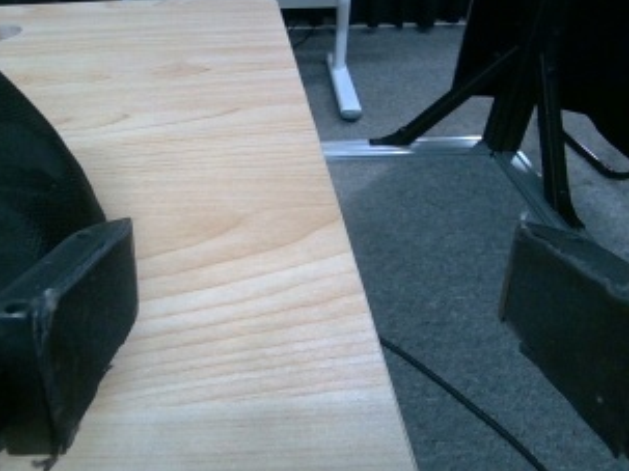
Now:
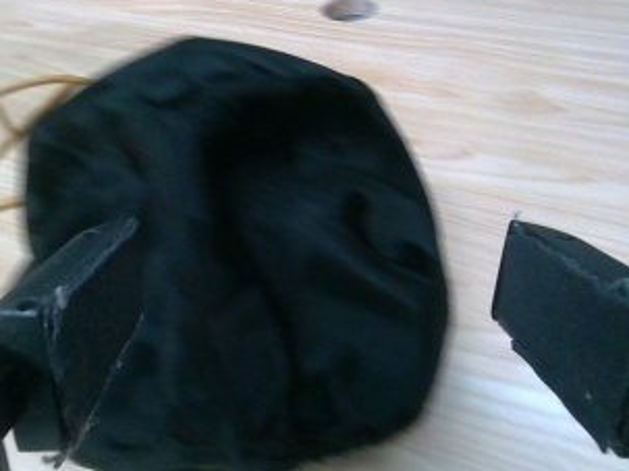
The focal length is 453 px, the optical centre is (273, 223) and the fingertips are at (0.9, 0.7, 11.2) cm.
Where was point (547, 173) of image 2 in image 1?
[201, 113]
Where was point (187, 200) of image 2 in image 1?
out of view
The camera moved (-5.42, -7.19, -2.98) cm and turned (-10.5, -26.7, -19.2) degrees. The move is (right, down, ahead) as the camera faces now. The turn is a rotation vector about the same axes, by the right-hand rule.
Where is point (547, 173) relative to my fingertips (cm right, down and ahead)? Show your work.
In image 1: (201, 113)
Lens distortion: small
Corrected for the turn = (201, 113) rotated by (10.5, 26.7, 19.2) degrees = (479, 29)
Parallax in y = 29 - 173 = -144 px
Pixels from centre = 29 - 223 = -194 px
Depth = (focal length * move down - pixels from centre * move ahead) / parallax = (453 * (-7.19) - (-194) * (-2.98)) / (-144) = (-3257.07 - 578.12) / (-144) = -3835.19 / (-144) = 26.6 cm
Right of the camera: about 16.2 cm
Down from the camera: about -3.0 cm
From the fingertips = (right, down, depth) - fingertips = (16.2, -3.0, 26.6) - (0.9, 0.7, 11.2) = (15.3, -3.7, 15.4) cm
Would closing now pinch that exact spot? no
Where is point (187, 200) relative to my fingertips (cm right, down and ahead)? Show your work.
In image 1: out of view, so can't triangulate
Depth: about 14.8 cm
Right of the camera = (x - centre x) * depth / focal length = (187 - 273) * 14.8 / 453 = -2.8 cm
Down from the camera = (y - centre y) * depth / focal length = (200 - 223) * 14.8 / 453 = -0.8 cm
From the fingertips = (right, down, depth) - fingertips = (-2.8, -0.8, 14.8) - (0.9, 0.7, 11.2) = (-3.7, -1.5, 3.6) cm
Would closing now pinch that exact spot? no
